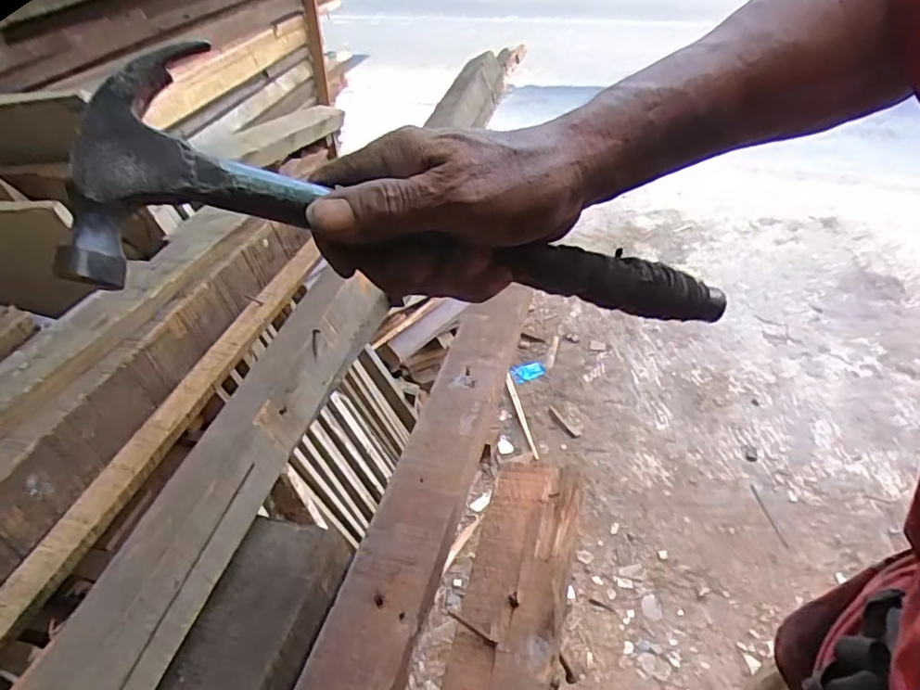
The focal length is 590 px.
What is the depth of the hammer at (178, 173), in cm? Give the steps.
Edge pixels: (58, 257), (724, 295)
Real size across the view ≈ 34.4 cm
Apparent size = √((724 − 58)² + (295 − 257)²) = 667 px
Depth = focal length × real size ÷ apparent size = 590 × 34.4 ÷ 667 = 30.4 cm
